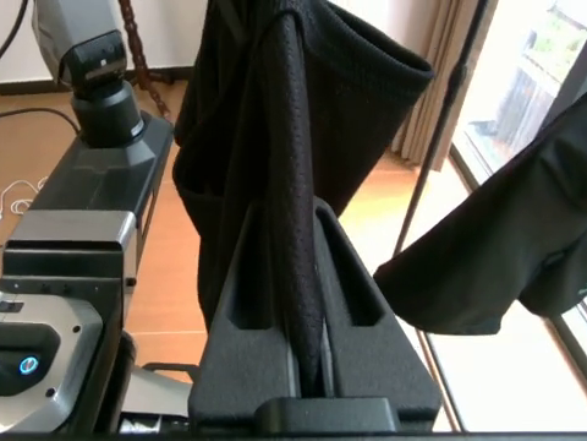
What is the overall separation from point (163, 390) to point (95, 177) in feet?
2.100

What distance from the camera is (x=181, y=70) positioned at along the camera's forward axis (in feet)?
7.760

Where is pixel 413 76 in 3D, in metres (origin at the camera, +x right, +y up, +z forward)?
(0.043, 0.052, 0.147)

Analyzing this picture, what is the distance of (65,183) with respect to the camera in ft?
1.617

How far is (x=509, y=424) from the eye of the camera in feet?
3.653

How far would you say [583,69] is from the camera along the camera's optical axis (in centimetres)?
118.5

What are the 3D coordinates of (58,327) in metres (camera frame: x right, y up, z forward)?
(-0.232, -0.106, 0.365)

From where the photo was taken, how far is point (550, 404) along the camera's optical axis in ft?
3.770

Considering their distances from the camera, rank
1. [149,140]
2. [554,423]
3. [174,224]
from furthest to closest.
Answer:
[174,224] → [554,423] → [149,140]

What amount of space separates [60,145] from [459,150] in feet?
6.550

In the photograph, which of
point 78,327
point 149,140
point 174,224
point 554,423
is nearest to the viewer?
point 78,327

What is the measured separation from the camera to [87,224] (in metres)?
0.441

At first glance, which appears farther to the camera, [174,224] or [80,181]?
[174,224]

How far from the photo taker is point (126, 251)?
17.16 inches

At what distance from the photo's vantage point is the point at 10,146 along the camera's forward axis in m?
1.997

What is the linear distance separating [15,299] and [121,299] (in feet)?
0.356

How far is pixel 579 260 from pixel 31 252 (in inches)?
27.68

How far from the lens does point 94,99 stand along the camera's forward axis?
494 mm

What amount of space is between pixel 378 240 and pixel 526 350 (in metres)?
0.591

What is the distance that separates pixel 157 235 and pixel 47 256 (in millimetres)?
1160

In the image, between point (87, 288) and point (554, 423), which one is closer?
point (87, 288)

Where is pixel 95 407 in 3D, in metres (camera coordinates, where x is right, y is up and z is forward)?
(-0.193, -0.183, 0.363)

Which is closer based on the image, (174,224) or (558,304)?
(558,304)
